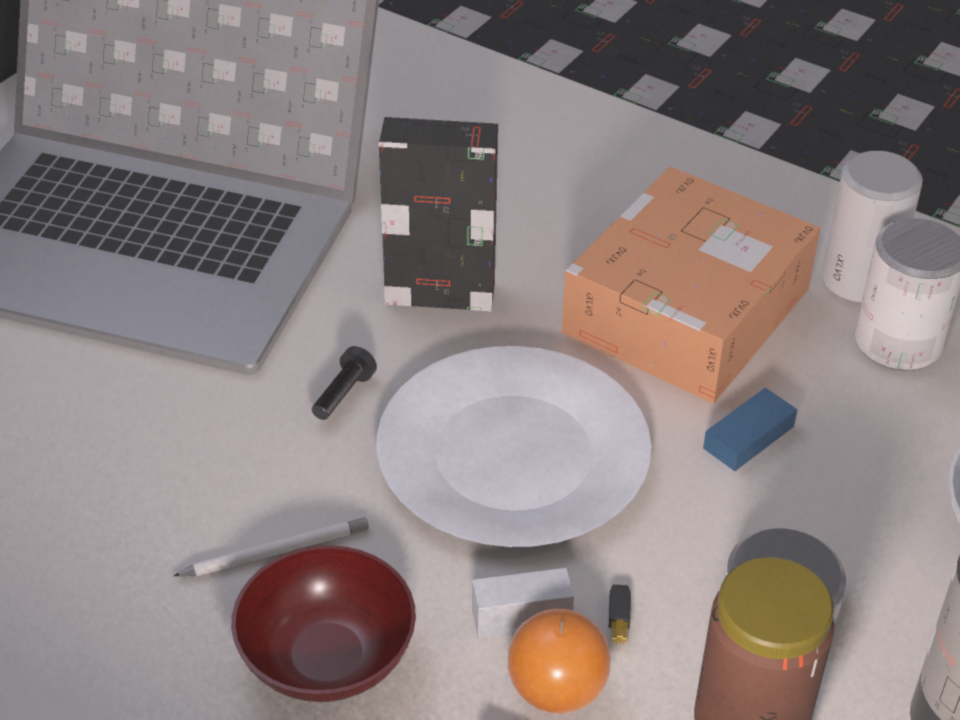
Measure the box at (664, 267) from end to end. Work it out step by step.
Actual size ~ 17.2 cm
Edge pixels: (598, 237), (780, 322)
Size in pixels = sqrt((780 - 598)**2 + (322 - 237)**2) = 201 px
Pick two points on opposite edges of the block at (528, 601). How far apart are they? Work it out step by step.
Actual size ~ 7.2 cm
Edge pixels: (472, 609), (573, 596)
Size in pixels = sqrt((573 - 472)**2 + (609 - 596)**2) = 102 px
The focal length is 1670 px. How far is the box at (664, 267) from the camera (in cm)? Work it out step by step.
Distance from the camera = focal length * actual size / size in pixels = 1670 * 17.2 / 201 = 142.9 cm
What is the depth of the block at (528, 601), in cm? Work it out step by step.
Distance from the camera = focal length * actual size / size in pixels = 1670 * 7.2 / 102 = 117.9 cm
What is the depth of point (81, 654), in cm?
118.1
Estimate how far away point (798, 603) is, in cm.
104.9
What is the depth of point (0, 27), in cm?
165.1
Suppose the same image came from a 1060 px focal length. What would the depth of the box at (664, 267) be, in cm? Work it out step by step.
Distance from the camera = focal length * actual size / size in pixels = 1060 * 17.2 / 201 = 90.7 cm
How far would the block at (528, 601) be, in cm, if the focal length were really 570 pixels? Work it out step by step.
Distance from the camera = focal length * actual size / size in pixels = 570 * 7.2 / 102 = 40.2 cm
